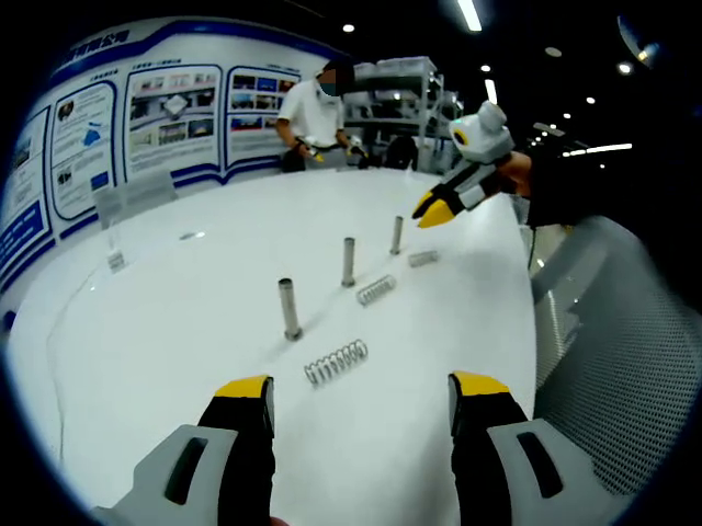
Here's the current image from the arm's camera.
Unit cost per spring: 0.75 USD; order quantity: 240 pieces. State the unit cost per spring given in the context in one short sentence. The unit cost per spring is 0.75 USD.
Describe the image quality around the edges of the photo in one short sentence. The edges are dark and distorted, as with a wide-angle fisheye lens.
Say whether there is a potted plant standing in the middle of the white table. No, there isn't.
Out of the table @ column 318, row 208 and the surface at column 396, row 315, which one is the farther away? the table @ column 318, row 208
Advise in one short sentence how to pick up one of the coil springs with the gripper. Close the jaws gently across the coil so it isn't crushed and doesn't roll away.
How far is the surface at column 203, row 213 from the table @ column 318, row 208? 33.9 cm
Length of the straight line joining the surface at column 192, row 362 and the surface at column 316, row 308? 13.8 cm
